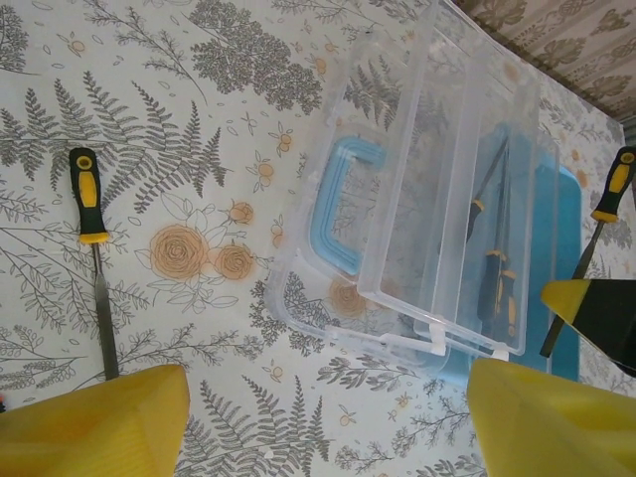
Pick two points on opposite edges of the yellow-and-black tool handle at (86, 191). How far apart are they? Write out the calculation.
Real size ≈ 6.1 cm
Edges: (81, 148), (94, 243)
Apparent size = sqrt((94 - 81)^2 + (243 - 148)^2) = 96 px
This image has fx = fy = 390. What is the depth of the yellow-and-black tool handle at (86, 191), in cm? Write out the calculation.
Depth = focal length * real size / apparent size = 390 * 6.1 / 96 = 24.8 cm
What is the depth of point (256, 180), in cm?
31.8
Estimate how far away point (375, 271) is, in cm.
20.2
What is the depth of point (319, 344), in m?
0.318
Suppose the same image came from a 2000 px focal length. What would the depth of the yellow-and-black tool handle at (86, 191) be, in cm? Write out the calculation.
Depth = focal length * real size / apparent size = 2000 * 6.1 / 96 = 127.1 cm
